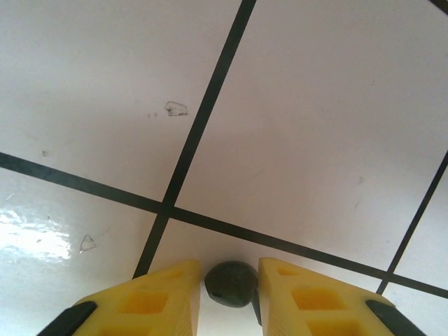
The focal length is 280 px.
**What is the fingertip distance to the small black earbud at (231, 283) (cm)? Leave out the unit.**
0.4

